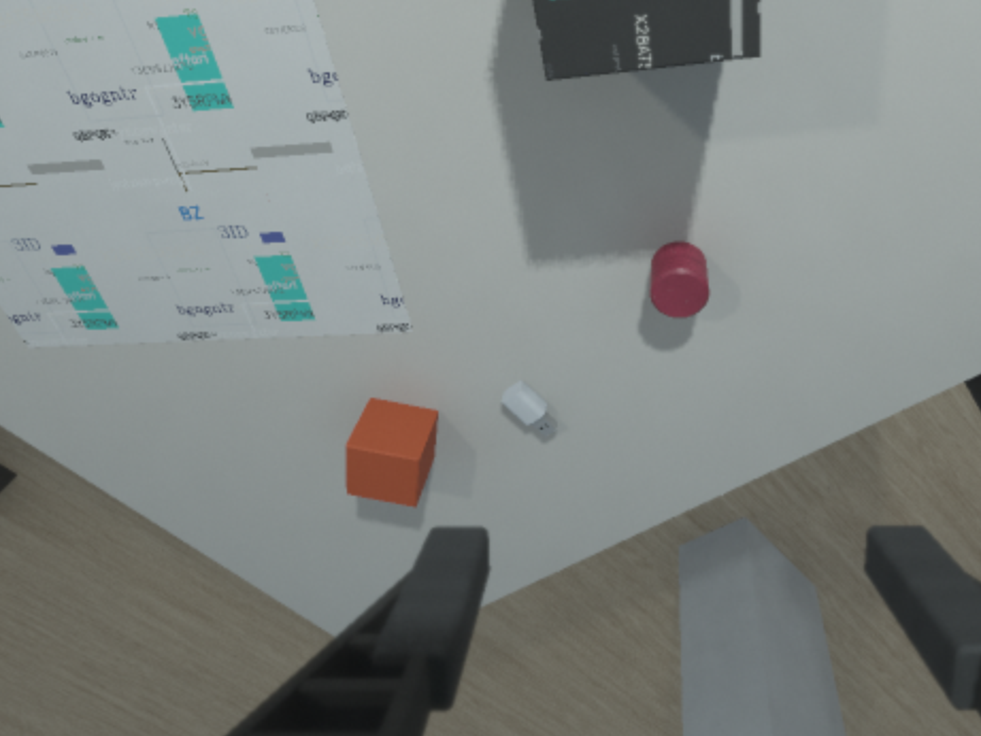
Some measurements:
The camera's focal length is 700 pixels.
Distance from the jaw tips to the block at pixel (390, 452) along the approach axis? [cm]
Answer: About 23.4 centimeters along the axis.
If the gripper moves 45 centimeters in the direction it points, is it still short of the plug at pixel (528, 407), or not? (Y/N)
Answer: N.
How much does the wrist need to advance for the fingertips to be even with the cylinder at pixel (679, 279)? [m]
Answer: Approximately 0.195 meters.
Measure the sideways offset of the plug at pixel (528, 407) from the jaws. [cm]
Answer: That's 4.6 centimeters left.
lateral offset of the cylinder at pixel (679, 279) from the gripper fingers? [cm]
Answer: Something like 2.2 centimeters right.
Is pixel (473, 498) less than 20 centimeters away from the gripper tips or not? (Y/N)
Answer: N.
